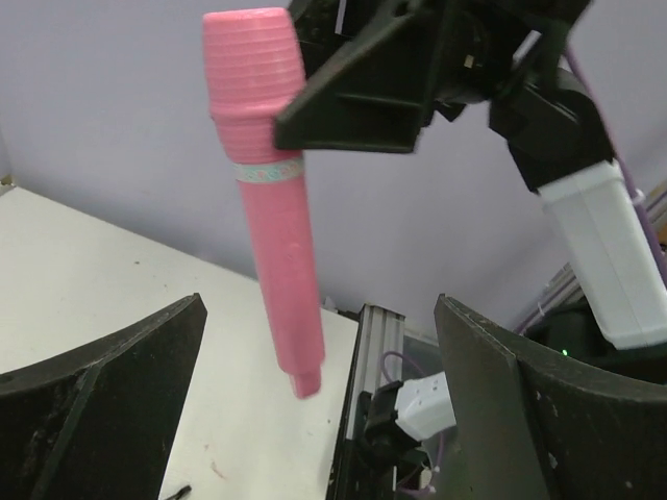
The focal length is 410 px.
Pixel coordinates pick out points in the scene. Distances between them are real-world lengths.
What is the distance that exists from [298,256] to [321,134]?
0.218 feet

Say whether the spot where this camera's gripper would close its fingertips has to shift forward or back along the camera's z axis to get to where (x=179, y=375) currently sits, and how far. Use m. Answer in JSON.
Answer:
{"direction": "back", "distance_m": 0.022}

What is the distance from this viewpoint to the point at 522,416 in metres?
0.081

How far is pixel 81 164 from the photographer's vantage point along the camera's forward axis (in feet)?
2.443

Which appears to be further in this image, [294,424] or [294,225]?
[294,424]

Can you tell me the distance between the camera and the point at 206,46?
16.9 cm

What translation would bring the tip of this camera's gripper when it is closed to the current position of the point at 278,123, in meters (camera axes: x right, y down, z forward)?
(-0.017, -0.073, 0.020)

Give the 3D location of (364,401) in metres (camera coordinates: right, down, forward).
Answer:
(0.048, 0.249, 0.692)

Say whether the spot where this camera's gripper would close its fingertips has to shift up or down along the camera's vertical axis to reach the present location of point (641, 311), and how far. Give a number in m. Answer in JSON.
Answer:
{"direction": "down", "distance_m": 0.028}

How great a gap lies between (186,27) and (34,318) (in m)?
0.481

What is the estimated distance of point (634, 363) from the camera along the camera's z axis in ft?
1.118

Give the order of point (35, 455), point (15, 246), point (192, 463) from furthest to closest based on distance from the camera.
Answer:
point (15, 246), point (192, 463), point (35, 455)

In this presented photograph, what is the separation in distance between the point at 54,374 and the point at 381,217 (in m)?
0.664

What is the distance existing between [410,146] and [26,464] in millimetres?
191

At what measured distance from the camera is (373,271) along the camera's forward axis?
806 mm

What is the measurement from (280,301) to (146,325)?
0.400ft

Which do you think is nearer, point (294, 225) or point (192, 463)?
point (294, 225)

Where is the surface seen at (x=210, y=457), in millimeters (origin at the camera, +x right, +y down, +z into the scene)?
(-173, 279, 556)

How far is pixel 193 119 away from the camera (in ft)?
2.162

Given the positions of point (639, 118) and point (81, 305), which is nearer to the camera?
point (639, 118)

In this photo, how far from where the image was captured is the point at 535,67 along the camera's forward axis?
0.816ft

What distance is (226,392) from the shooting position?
2.063ft

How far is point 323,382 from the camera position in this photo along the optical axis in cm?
70.1

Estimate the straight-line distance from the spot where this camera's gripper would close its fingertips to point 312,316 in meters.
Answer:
0.098

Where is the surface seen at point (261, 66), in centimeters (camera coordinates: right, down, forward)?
(-3.1, -7.8, 16.7)

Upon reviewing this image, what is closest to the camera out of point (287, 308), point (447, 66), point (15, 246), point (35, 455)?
point (35, 455)

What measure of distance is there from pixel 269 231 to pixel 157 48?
54.0 cm
